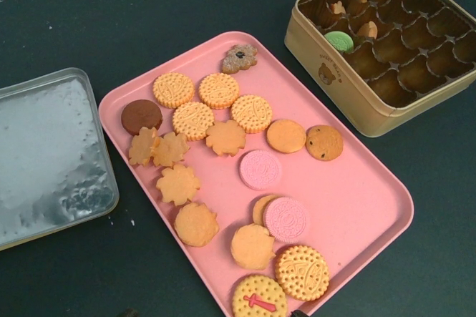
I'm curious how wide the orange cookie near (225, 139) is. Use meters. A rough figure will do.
~0.04 m
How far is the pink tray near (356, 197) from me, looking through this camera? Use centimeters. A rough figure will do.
~32 cm
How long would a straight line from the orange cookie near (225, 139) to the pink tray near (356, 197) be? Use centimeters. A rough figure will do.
~15 cm
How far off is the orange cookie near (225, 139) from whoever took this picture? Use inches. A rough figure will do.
~13 in
